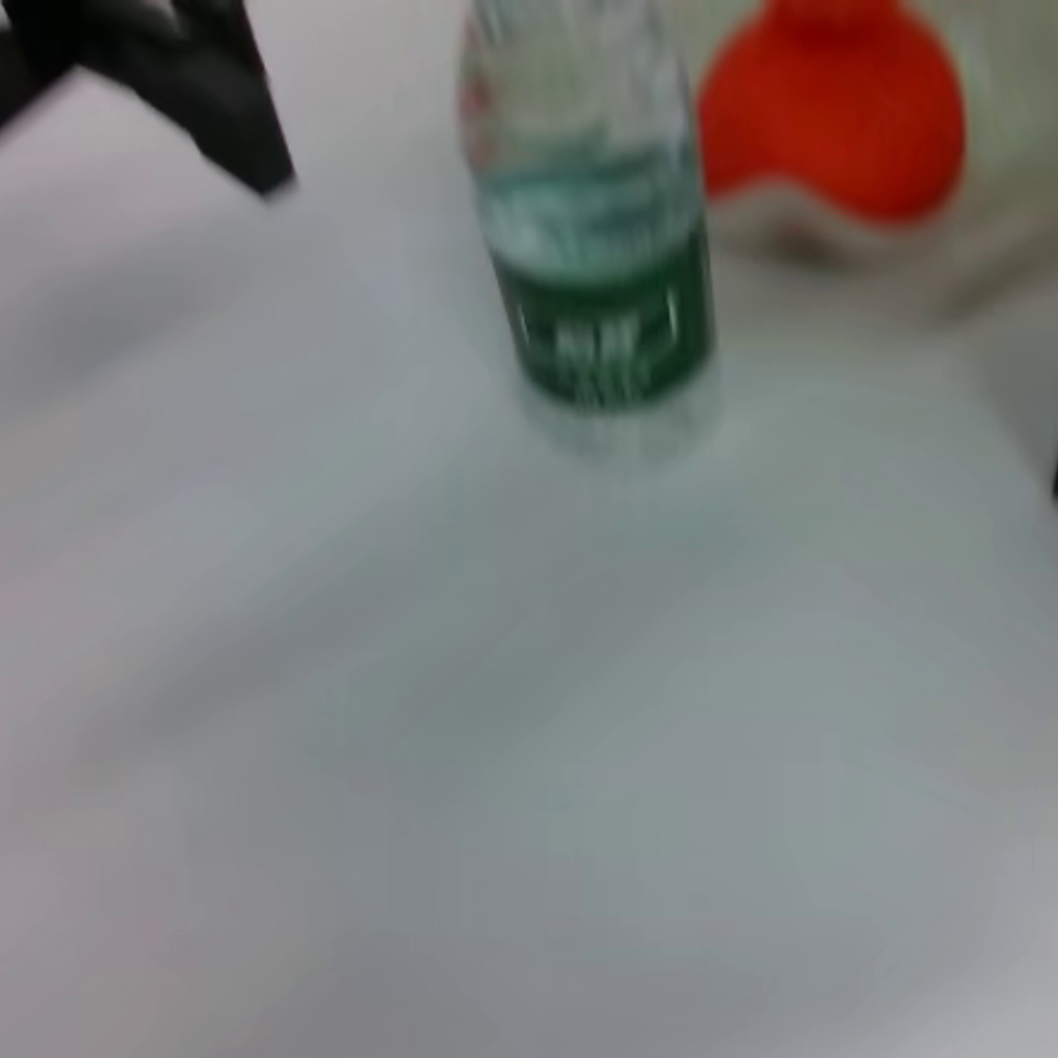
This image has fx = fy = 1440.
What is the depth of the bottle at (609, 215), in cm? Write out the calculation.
Physical size ≈ 5.7 cm
Endpoints: (483, 227), (703, 207)
Apparent size = √((703 − 483)² + (227 − 207)²) = 221 px
Distance = focal length × physical size ÷ apparent size = 1440 × 5.7 ÷ 221 = 37.1 cm
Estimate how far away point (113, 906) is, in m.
0.366
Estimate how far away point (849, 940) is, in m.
0.346
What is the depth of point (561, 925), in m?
0.354
